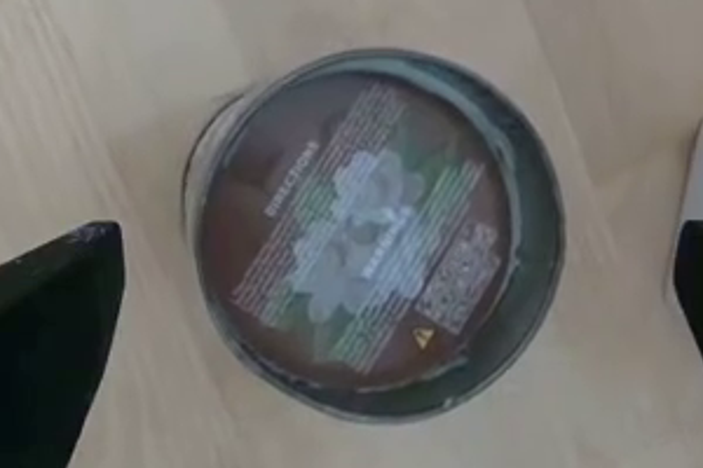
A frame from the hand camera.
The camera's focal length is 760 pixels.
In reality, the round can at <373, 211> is 7.7 centimeters wide.
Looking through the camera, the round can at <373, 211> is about 16.2 centimeters away.
